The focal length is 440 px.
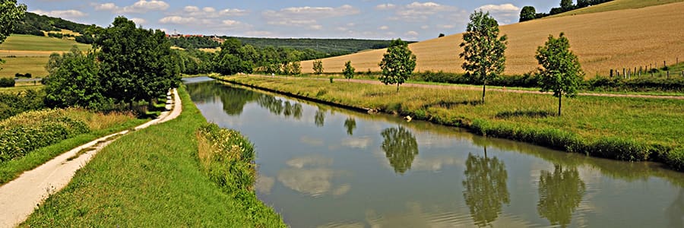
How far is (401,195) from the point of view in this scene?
48.2 ft

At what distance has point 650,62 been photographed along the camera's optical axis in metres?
39.5

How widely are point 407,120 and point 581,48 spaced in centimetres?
3719

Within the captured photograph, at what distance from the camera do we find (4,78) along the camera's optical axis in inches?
1951

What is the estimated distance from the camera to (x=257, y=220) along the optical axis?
10.6 meters

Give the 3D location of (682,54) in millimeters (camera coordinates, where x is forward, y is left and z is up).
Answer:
(39438, -30637, 5362)

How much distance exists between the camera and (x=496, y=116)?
27109 mm

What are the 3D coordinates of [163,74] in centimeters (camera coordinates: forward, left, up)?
(2866, 1169, 261)

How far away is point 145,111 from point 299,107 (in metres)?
17.3

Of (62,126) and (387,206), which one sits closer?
(387,206)

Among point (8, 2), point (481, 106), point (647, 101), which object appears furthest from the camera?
point (481, 106)

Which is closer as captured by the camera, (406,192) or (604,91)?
(406,192)

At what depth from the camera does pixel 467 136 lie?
25.3 m

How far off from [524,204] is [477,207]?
1455mm

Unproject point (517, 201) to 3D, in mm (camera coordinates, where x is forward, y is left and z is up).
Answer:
(13938, -5589, -2788)

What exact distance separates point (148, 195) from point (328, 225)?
4725 millimetres

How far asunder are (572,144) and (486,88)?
1651 centimetres

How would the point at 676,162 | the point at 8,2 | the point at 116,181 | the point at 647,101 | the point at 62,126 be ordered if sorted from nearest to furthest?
the point at 116,181, the point at 8,2, the point at 676,162, the point at 62,126, the point at 647,101

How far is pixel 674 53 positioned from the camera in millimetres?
40688

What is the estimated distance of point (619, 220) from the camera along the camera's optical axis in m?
12.0

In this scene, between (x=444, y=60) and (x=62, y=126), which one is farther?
(x=444, y=60)

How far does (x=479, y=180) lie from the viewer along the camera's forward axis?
54.9ft

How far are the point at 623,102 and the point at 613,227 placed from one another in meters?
16.0
